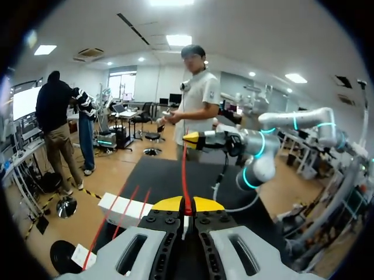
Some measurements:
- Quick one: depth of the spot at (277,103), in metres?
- Roughly 4.179 metres
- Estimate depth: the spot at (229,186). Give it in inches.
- Roughly 24.3 inches
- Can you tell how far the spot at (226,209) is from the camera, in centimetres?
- Roughly 46.8 centimetres
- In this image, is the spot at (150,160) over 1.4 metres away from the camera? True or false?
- False
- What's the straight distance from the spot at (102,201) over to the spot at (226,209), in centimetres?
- Roughly 47.8 centimetres
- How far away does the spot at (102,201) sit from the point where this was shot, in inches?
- Roughly 11.1 inches
